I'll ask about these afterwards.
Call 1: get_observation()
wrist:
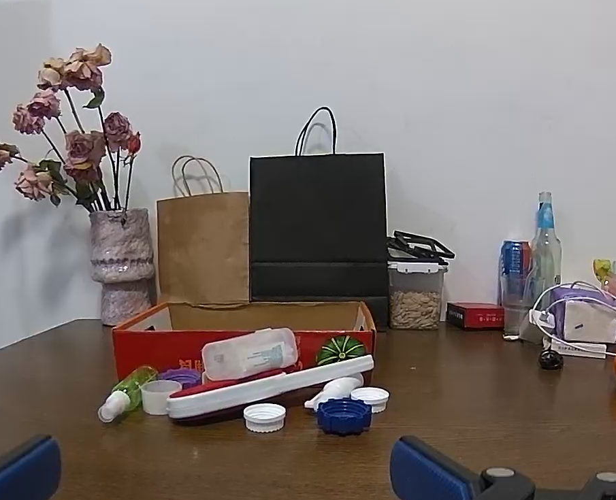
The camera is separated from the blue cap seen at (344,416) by 45.6cm.
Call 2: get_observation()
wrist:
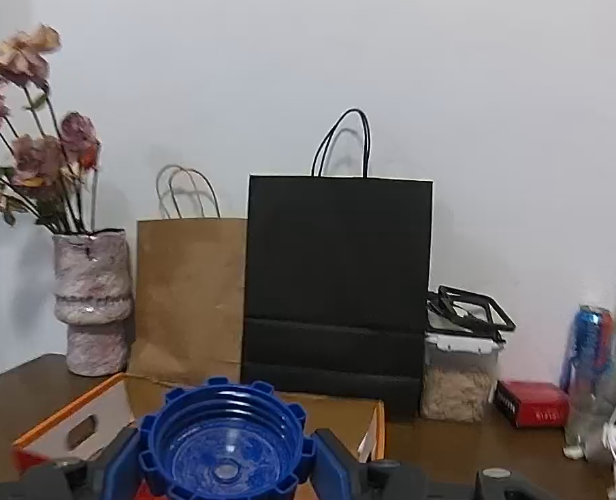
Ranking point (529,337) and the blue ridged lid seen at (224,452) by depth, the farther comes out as point (529,337).
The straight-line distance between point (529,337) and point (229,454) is 71.1cm.
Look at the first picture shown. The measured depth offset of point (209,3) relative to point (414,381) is 41.2cm.
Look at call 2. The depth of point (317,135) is 76.8cm.
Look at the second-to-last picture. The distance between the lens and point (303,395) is 55.5cm.
